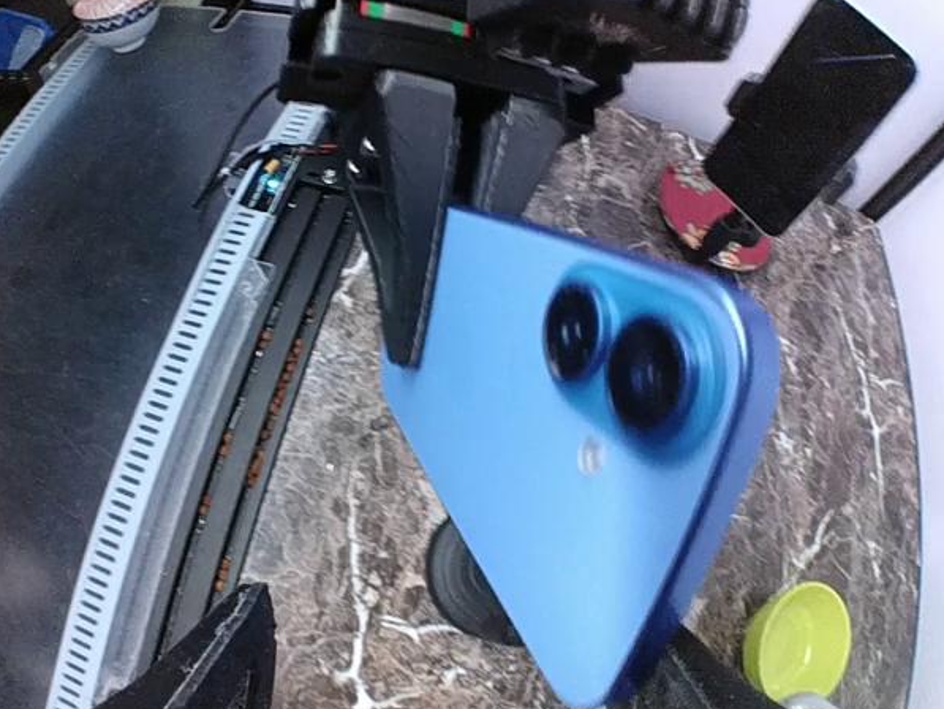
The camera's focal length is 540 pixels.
Distance of the phone at pixel x=842, y=73 from the gripper fingertips?
302mm
